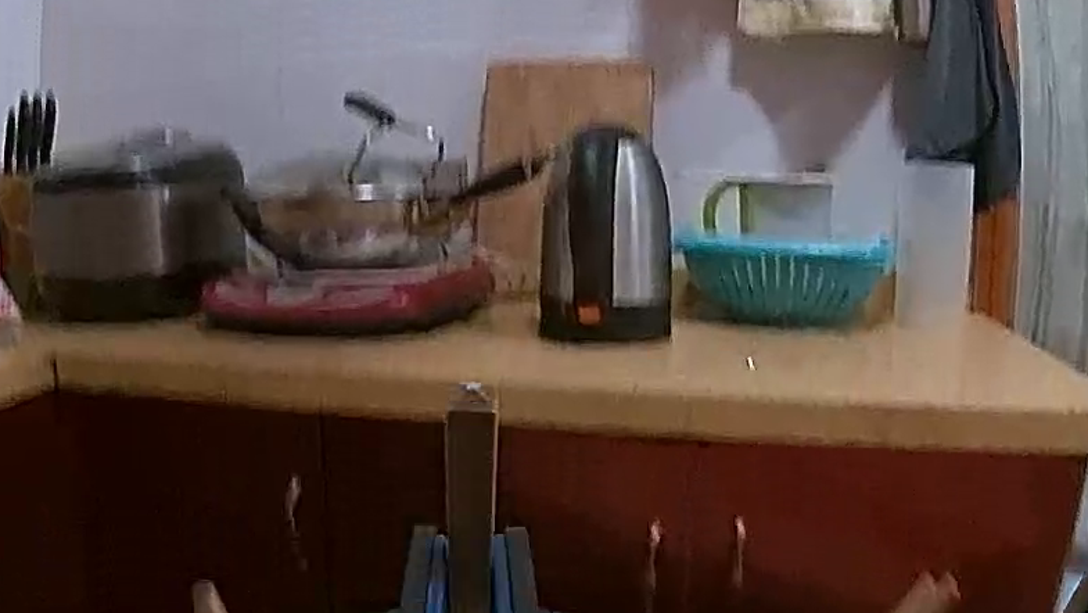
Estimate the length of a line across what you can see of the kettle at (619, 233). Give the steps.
True size ≈ 13.9 cm
Edges: (542, 233), (671, 233)
Size in the image = 671 - 542 = 129 px
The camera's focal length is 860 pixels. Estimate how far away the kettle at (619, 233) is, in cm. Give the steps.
Distance = focal length · true size / size in the image = 860 · 13.9 / 129 = 92.7 cm
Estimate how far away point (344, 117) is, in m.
1.364
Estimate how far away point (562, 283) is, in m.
0.893
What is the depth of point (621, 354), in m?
0.855
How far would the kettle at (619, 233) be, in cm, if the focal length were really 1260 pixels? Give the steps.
Distance = focal length · true size / size in the image = 1260 · 13.9 / 129 = 135.8 cm
